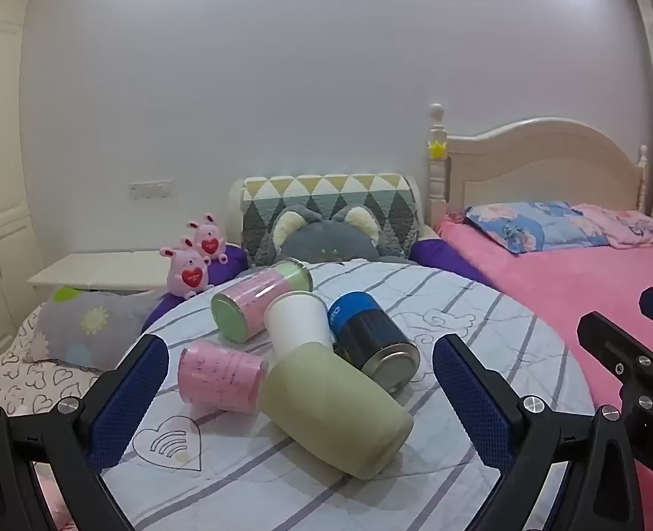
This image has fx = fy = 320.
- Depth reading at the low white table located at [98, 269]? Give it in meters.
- 1.205 m
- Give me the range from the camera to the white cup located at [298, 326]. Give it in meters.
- 0.311 m
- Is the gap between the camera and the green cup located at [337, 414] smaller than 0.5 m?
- yep
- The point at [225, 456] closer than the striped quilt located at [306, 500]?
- nope
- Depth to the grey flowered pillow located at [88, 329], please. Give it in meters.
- 0.865 m
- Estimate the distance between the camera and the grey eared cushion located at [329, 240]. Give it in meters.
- 1.042 m
